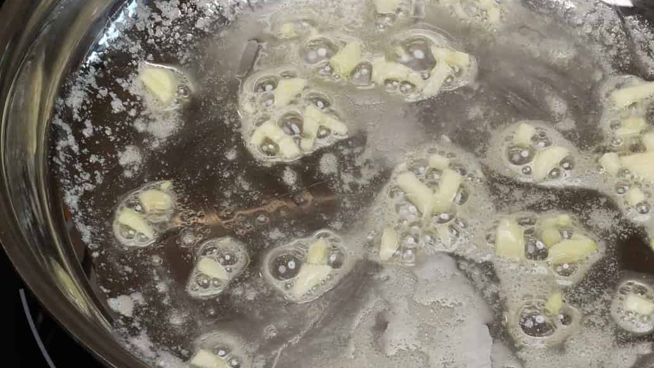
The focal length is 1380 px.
The z-distance from the camera to the point at (439, 341) is 33.1 cm.
The Euclidean distance from the chopped garlic at (394, 72) to the point at (252, 15) measures 4.8 cm.
The distance of the garlic piece at (635, 94) from the point at (444, 135) is about 5.5 cm.
From the viewpoint of this photo, the point at (618, 205) is 36.0 cm away.
